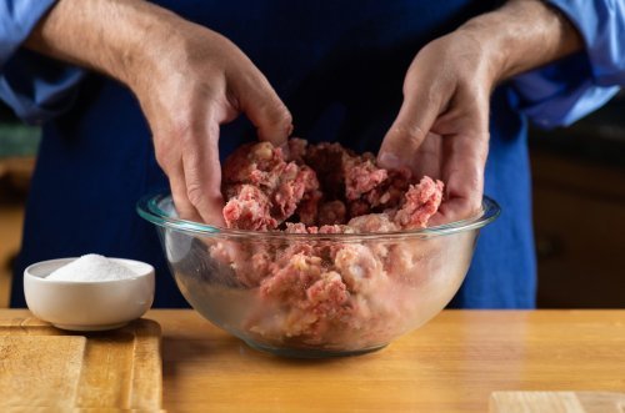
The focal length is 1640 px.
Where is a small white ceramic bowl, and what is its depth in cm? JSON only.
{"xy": [88, 297], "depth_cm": 114.2}
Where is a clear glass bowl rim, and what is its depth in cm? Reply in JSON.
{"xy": [191, 227], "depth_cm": 110.9}
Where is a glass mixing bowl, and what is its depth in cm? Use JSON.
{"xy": [315, 281], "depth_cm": 108.8}
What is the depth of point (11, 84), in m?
1.474
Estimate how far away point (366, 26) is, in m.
1.395
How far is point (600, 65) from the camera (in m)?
1.434
